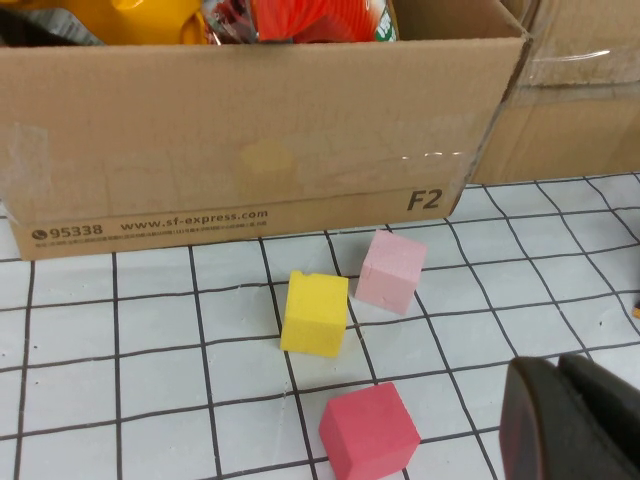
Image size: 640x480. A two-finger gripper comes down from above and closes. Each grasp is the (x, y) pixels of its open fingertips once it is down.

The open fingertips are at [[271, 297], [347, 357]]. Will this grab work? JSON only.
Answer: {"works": true}

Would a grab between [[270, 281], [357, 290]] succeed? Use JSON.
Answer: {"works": false, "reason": "slips"}

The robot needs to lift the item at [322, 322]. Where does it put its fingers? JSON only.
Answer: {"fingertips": [[266, 315], [356, 329]]}

